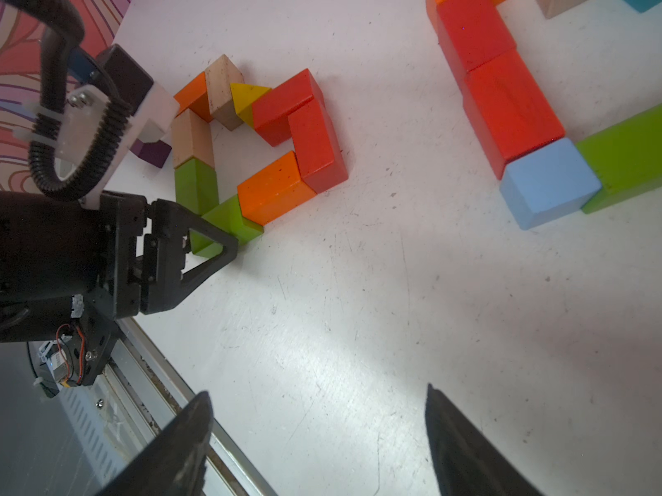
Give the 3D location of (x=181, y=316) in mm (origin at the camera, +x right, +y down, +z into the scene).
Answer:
(-150, 64, 274)

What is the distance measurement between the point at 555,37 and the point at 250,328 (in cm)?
29.9

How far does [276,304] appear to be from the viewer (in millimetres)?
234

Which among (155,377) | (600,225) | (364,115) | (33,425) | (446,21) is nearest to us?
(600,225)

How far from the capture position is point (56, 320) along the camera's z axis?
0.319m

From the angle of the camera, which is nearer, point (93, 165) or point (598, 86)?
point (93, 165)

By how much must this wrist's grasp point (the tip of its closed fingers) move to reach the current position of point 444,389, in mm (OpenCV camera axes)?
(72, 30, 78)

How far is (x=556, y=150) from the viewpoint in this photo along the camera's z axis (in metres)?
0.148

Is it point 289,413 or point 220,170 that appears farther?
point 220,170

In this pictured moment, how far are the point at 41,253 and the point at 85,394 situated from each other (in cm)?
25.6

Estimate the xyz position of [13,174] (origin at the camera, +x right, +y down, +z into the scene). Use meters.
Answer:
(-0.556, -0.120, 0.467)

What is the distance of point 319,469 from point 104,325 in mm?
283

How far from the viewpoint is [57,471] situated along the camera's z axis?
0.976 feet

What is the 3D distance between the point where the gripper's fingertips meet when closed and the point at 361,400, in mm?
108

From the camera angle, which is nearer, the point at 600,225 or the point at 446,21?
the point at 600,225

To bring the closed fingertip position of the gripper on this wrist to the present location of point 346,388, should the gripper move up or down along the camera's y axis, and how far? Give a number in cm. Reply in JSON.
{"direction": "down", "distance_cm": 4.1}

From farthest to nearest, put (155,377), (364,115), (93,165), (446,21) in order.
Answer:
(155,377), (364,115), (446,21), (93,165)

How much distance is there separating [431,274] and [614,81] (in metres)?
0.152

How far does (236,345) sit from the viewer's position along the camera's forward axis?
0.242 meters

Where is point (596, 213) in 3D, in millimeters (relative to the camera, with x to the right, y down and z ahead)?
(150, -18, 162)

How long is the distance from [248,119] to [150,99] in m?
0.099

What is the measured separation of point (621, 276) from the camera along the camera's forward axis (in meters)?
0.152

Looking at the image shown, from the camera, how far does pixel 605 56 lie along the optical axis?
177 mm

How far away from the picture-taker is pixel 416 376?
18.0 cm

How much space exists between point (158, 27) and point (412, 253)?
20.38 inches

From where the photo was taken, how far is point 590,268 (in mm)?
158

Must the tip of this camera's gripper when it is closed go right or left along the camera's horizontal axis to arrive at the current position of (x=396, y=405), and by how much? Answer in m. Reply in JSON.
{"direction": "right", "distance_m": 0.044}
